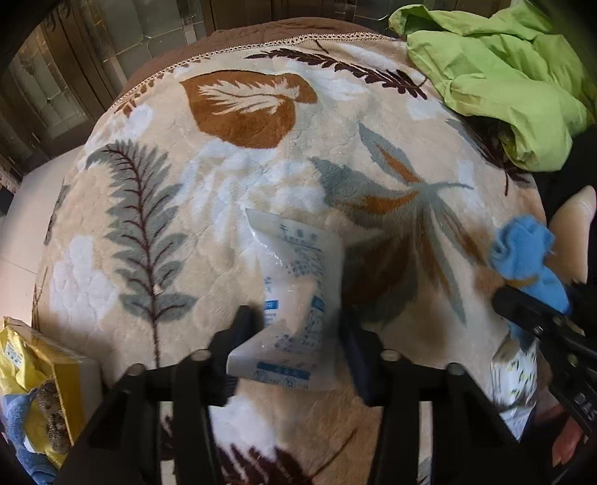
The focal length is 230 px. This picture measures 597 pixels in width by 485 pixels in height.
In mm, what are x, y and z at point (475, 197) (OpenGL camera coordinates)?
(157, 48, -152)

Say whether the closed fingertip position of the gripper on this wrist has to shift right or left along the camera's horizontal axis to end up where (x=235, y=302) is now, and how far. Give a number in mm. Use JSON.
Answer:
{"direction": "left", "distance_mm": 33}

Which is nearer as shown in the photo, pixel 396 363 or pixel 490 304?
pixel 396 363

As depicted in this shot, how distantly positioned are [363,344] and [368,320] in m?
0.038

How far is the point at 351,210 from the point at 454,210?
0.089 meters

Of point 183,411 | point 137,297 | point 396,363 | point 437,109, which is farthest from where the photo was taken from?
point 437,109

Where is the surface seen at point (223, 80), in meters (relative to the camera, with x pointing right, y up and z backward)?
(-0.074, 0.174, -0.176)

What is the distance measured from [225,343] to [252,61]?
28.1 cm

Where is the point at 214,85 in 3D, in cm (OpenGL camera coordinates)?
(-8.2, 16.6, -17.4)

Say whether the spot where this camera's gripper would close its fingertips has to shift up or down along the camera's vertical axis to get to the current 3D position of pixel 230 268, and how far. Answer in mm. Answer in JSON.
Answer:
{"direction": "up", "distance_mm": 26}

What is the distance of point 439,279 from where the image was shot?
13.0 centimetres

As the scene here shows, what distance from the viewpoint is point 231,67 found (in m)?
0.188

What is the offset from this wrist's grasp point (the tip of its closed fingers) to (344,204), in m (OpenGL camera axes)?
(0.031, 0.065, -0.010)

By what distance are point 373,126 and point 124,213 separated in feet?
0.701

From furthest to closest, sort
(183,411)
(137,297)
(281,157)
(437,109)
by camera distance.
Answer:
(437,109), (281,157), (137,297), (183,411)

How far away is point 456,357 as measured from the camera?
114mm

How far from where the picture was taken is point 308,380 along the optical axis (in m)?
0.092

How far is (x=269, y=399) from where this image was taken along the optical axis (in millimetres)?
104

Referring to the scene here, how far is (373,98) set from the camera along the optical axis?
0.184 meters

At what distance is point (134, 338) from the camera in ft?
0.365

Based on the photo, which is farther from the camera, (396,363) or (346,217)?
(346,217)

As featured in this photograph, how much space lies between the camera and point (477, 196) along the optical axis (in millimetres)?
153

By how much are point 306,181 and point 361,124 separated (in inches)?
3.27

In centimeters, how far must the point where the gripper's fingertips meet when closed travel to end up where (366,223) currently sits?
6.9

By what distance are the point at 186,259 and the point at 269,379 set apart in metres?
0.086

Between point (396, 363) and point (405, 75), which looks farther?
point (405, 75)

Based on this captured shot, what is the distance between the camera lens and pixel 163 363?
10.9 cm
